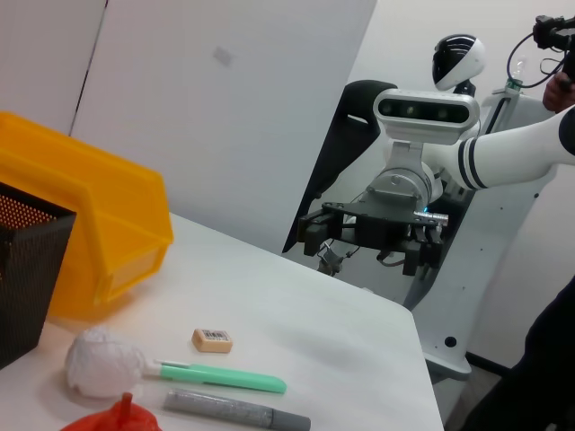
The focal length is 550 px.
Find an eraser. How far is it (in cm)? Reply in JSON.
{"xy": [210, 341], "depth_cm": 49.6}
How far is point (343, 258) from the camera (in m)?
2.11
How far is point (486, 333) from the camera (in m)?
2.82
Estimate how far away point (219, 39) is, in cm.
86.9
